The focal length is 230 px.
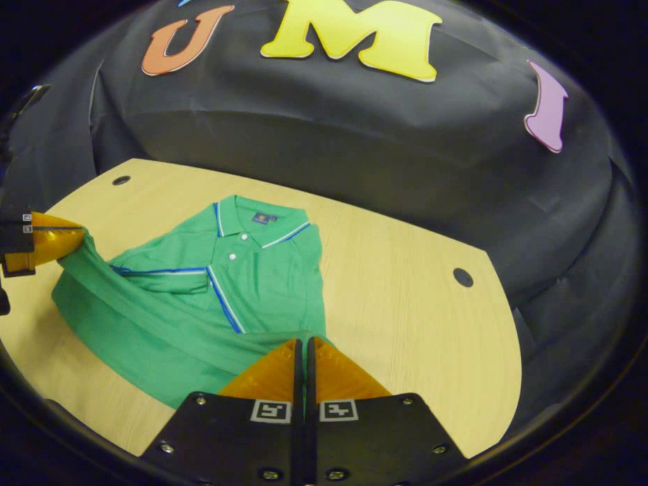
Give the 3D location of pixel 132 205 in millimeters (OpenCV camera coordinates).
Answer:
(-404, -95, 344)

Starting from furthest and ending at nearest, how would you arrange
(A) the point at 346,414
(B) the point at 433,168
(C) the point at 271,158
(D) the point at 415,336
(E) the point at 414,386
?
(C) the point at 271,158 → (B) the point at 433,168 → (D) the point at 415,336 → (E) the point at 414,386 → (A) the point at 346,414

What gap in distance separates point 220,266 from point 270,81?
0.428 metres

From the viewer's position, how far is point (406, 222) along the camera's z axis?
525 millimetres

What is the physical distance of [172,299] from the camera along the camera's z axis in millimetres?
224

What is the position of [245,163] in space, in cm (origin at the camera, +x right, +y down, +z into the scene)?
(-18.7, -22.0, 49.1)

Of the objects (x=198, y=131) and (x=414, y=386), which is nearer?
(x=414, y=386)

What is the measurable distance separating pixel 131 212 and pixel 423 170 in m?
0.621

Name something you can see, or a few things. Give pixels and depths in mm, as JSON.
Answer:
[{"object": "bench", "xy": [414, 304], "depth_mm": 316}]

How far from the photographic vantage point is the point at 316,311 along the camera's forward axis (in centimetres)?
26.5

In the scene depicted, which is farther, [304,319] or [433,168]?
[433,168]

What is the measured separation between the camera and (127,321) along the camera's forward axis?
6.78 inches

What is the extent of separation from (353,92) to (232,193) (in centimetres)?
35.3

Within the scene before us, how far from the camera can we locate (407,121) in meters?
0.363

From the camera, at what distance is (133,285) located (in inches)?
7.91

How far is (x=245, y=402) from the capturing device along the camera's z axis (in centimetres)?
6.2

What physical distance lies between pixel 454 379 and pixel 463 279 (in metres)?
0.236

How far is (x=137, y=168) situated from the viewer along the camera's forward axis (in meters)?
0.472
